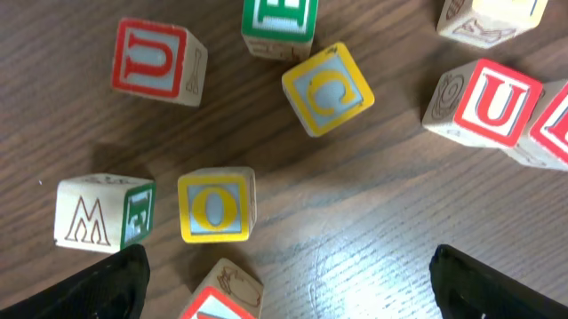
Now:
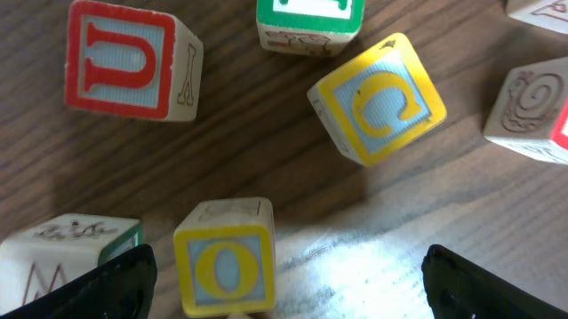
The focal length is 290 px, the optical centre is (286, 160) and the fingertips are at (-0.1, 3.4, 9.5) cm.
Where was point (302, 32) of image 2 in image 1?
[273, 41]
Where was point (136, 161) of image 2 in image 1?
[154, 136]
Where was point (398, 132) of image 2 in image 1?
[340, 112]
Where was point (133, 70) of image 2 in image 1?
[157, 64]
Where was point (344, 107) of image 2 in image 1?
[301, 93]
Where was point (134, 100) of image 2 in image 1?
[156, 85]
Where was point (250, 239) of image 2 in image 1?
[232, 186]
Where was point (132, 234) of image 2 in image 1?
[148, 188]
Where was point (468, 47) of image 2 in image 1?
[408, 57]
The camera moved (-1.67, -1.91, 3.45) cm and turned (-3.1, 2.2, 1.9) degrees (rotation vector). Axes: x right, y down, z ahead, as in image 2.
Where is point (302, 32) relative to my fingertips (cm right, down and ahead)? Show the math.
Same point in image 1: (273, 41)
Lens distortion: small
Corrected for the turn = (273, 41) rotated by (3.1, -2.2, -1.9) degrees = (257, 23)
Shift in x = 257 - 302 = -45 px
Pixels from centre = 257 - 286 = -29 px
Depth = (focal length · move right - pixels from centre · move ahead) / shift = (290 · (-1.67) - (-29) · 3.45) / (-45) = (-484.3 - (-100.05)) / (-45) = -384.25 / (-45) = 8.5 cm
Right of the camera = (x - centre x) · depth / focal length = (302 - 286) · 8.5 / 290 = 0.5 cm
Down from the camera = (y - centre y) · depth / focal length = (32 - 160) · 8.5 / 290 = -3.8 cm
From the fingertips = (right, down, depth) - fingertips = (0.5, -3.8, 8.5) - (-0.1, 3.4, 9.5) = (0.6, -7.2, -1.0) cm
Between the fingers? no
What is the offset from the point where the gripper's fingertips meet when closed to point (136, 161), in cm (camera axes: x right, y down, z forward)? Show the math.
Same point in image 1: (154, 136)
Lens distortion: small
Corrected for the turn = (154, 136) rotated by (3.1, -2.2, -1.9) degrees = (139, 124)
Shift in y = 124 - 161 = -37 px
Pixels from centre = 124 - 160 = -36 px
Depth = (focal length · move down - pixels from centre · move ahead) / shift = (290 · (-1.91) - (-36) · 3.45) / (-37) = (-553.9 - (-124.2)) / (-37) = -429.7 / (-37) = 11.6 cm
Right of the camera = (x - centre x) · depth / focal length = (136 - 286) · 11.6 / 290 = -6.0 cm
Down from the camera = (y - centre y) · depth / focal length = (161 - 160) · 11.6 / 290 = 0.0 cm
From the fingertips = (right, down, depth) - fingertips = (-6.0, 0.0, 11.6) - (-0.1, 3.4, 9.5) = (-5.9, -3.4, 2.1) cm
Between the fingers? no
